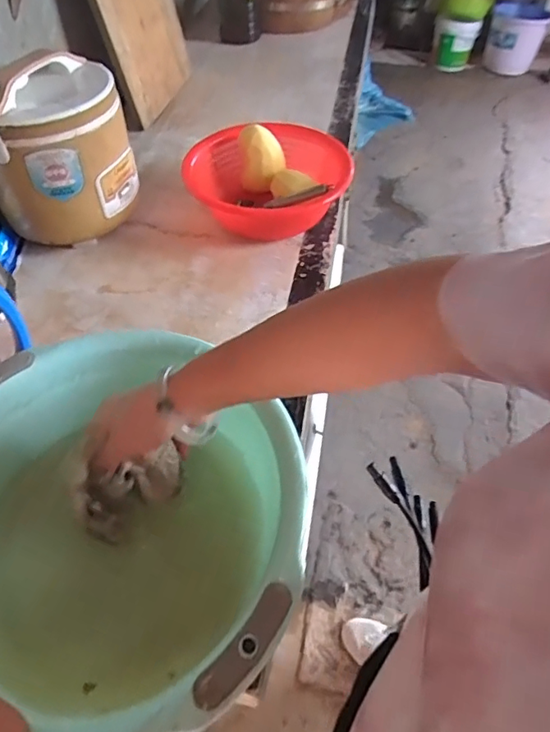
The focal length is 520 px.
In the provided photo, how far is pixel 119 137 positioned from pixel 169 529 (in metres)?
0.554

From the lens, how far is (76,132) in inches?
24.88

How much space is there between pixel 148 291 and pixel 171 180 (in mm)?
285

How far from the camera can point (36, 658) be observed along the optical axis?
0.458 m

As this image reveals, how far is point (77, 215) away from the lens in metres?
0.717

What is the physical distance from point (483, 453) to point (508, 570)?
1.356 meters

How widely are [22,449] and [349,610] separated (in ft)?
3.173

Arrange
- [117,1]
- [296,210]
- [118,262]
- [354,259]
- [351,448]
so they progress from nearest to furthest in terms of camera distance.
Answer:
1. [296,210]
2. [118,262]
3. [117,1]
4. [351,448]
5. [354,259]

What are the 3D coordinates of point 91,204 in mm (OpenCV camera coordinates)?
(-263, -232, 712)

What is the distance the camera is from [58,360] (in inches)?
19.78

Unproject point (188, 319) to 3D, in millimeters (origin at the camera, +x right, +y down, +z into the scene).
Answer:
(-114, -63, 671)

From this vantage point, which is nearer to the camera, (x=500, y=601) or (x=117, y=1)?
(x=500, y=601)

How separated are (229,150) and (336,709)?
115.7cm

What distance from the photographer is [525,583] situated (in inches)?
8.42

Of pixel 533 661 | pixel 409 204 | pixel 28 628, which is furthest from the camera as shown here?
pixel 409 204

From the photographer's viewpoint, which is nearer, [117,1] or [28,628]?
[28,628]

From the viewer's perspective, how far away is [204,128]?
41.20 inches

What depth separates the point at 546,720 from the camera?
190mm

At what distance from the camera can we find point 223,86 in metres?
1.135

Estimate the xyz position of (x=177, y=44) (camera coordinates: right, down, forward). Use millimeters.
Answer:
(-227, -747, 1113)

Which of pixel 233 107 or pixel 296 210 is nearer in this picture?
pixel 296 210

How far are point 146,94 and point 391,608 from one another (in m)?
1.245

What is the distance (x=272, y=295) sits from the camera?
0.706 meters
